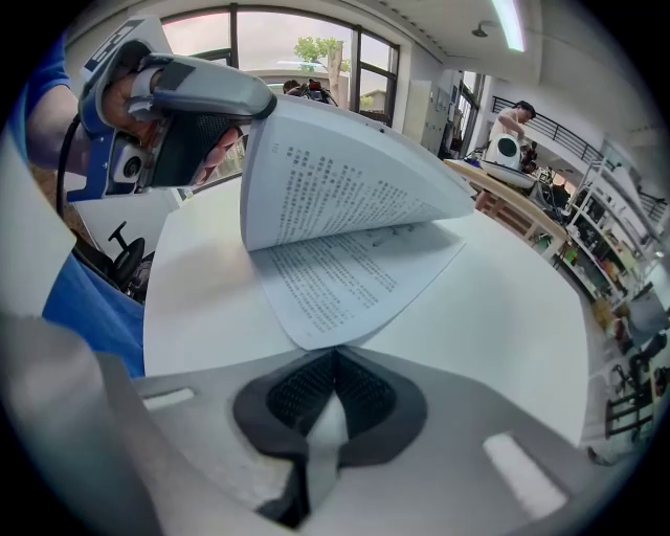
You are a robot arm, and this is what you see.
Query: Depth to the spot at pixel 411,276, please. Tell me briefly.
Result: The camera is 15 centimeters from the spot at pixel 411,276.
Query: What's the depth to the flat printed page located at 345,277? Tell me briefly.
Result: Depth: 15 centimeters.
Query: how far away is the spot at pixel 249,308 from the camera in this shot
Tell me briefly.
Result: The camera is 13 centimeters from the spot at pixel 249,308.
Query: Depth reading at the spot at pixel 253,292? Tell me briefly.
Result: Approximately 14 centimeters.
